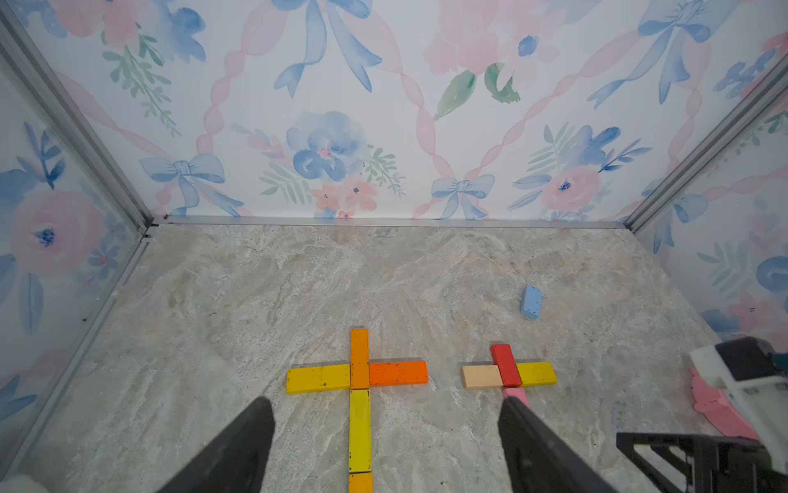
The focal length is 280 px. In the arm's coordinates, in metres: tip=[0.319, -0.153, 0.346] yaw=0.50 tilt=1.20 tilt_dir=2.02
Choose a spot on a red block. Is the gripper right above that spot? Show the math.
Red block: at (502, 351)
Going straight down, the gripper lands at: (357, 480)
Error right in the image ≈ 0.227 m
Error up in the image ≈ 0.157 m
Image right, in the arm's axes = (cos(yaw), sin(yaw)) = (cos(0.50), sin(0.50)) = (0.878, 0.479)
Image up, in the arm's axes = (-sin(yaw), cos(yaw)) = (-0.479, 0.878)
Move = error right × image right + error up × image up = 0.227 × (0.878, 0.479) + 0.157 × (-0.479, 0.878) = (0.124, 0.247) m
Target = tip + move = (0.319, -0.153) + (0.124, 0.247) = (0.443, 0.094) m
Distance to move = √(0.124² + 0.247²) = 0.276 m
Lined up (within 0.02 m)? 0.276 ≥ 0.02, so no
